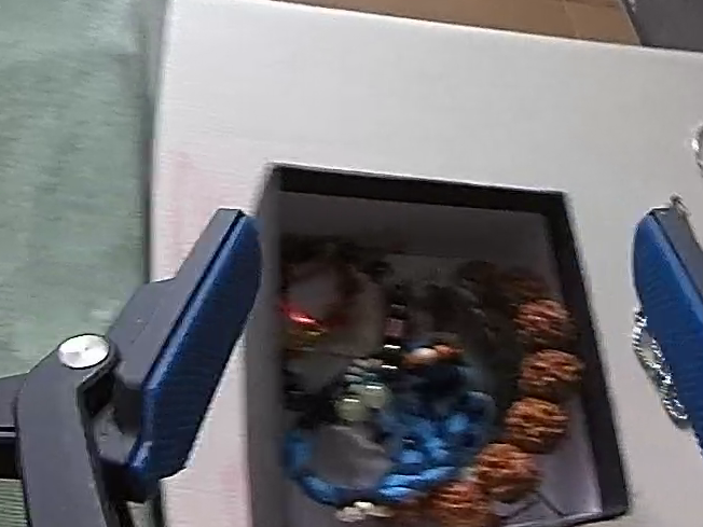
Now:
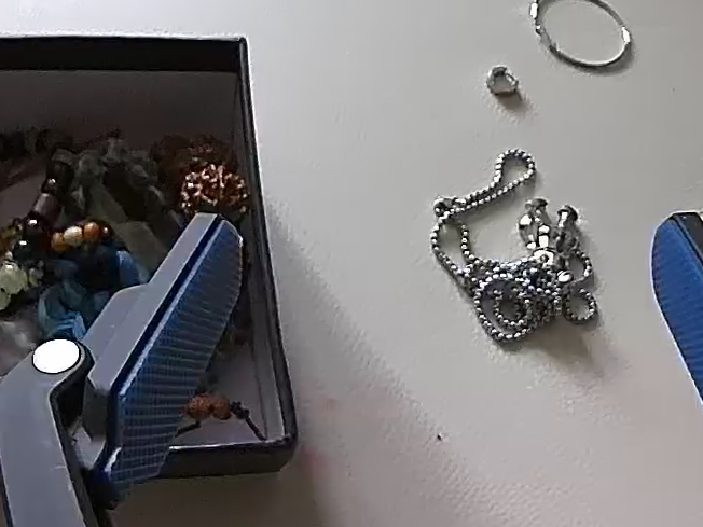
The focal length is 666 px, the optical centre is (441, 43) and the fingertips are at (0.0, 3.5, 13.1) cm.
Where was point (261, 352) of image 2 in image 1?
[575, 448]
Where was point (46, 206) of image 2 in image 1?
[400, 330]
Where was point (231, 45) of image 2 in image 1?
[553, 198]
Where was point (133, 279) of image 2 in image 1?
[473, 387]
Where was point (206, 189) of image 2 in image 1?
[549, 321]
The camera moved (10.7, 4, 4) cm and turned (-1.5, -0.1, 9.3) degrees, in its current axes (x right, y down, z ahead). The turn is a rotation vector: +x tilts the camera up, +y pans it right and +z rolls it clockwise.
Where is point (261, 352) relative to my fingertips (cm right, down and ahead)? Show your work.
Same point in image 1: (575, 448)
Lens distortion: too large to triangulate
Depth ≈ 15.1 cm
Right of the camera ≈ -4.6 cm
Down from the camera ≈ 7.8 cm
Offset = (right, down, depth) - fingertips = (-4.6, 7.8, 15.1) - (0.0, 3.5, 13.1) = (-4.6, 4.3, 2.0) cm
Would the fingertips close on that exact spot? no
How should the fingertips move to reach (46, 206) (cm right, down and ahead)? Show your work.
Same point in image 1: (400, 330)
Lens distortion: too large to triangulate
Depth ≈ 15.2 cm
Right of the camera ≈ -10.6 cm
Down from the camera ≈ 4.4 cm
Offset = (right, down, depth) - fingertips = (-10.6, 4.4, 15.2) - (0.0, 3.5, 13.1) = (-10.6, 0.9, 2.1) cm
Would the fingertips close on that exact spot? no
